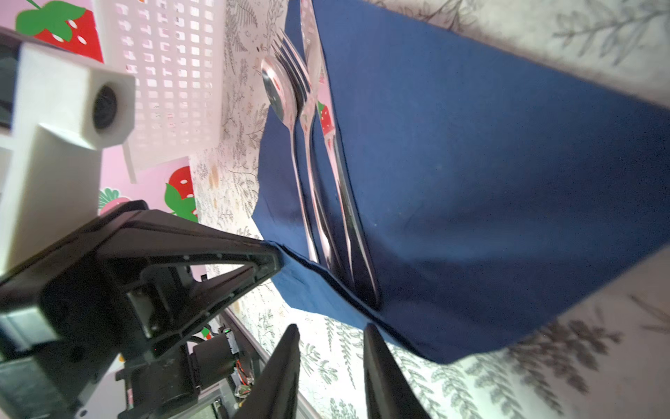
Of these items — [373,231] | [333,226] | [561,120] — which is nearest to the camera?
[561,120]

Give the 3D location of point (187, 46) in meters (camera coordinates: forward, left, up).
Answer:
(0.233, 0.144, 0.147)

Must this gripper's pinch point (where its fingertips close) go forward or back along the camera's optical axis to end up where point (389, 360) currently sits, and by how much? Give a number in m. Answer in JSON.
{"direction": "back", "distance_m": 0.022}

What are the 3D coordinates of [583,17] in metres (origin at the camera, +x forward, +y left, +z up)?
(0.061, -0.066, 0.045)

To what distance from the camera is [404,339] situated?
115 millimetres

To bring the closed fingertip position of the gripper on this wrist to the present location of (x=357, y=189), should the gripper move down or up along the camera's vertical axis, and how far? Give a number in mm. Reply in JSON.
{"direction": "up", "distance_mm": 58}

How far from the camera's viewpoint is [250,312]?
33.9cm

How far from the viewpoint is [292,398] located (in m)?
0.079

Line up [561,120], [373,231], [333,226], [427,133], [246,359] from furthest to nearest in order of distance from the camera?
[246,359]
[333,226]
[373,231]
[427,133]
[561,120]

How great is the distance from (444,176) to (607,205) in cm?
4.3

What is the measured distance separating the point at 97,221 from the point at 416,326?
173 mm

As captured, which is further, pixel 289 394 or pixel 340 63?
pixel 340 63

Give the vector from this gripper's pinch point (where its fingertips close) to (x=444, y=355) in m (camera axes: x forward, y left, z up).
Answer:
(0.007, -0.050, -0.011)

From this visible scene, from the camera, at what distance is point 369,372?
0.267 ft

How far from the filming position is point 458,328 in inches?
3.77

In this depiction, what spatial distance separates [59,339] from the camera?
0.088m

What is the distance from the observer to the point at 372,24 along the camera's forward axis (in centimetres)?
10.8

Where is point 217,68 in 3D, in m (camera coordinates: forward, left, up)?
(0.267, 0.130, 0.145)

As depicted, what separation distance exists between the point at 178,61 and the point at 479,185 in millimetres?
287

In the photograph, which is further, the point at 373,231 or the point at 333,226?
the point at 333,226

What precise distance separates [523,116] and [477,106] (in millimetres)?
14

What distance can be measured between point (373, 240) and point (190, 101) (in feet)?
0.851

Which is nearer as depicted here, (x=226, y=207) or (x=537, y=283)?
(x=537, y=283)

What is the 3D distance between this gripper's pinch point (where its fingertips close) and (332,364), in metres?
0.110

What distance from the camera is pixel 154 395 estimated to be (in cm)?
30.3

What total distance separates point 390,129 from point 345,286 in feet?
0.300

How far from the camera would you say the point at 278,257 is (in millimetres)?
139
